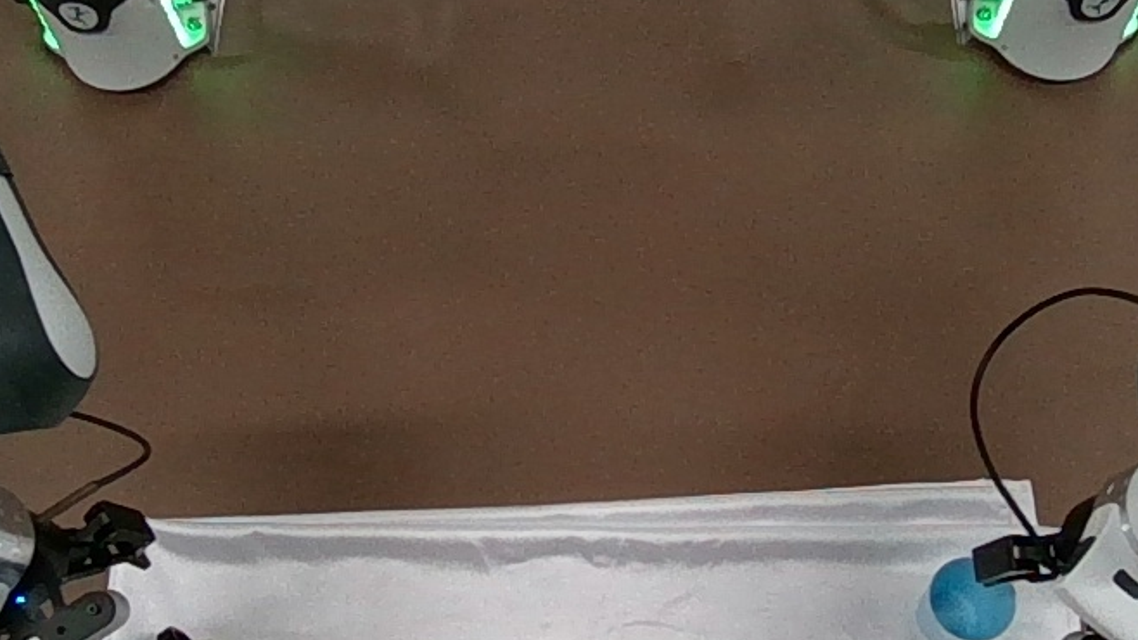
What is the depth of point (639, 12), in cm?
128.5
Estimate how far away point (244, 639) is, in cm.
105.8
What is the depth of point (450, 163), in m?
1.234
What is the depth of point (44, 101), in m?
1.280
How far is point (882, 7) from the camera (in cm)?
129.3
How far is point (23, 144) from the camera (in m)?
1.262
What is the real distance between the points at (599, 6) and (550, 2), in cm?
5.5
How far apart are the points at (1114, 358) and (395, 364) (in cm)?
72.7
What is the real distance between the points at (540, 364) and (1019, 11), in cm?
63.6
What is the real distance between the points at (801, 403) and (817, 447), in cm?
4.8
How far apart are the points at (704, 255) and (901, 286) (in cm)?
20.5
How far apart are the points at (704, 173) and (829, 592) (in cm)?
46.4
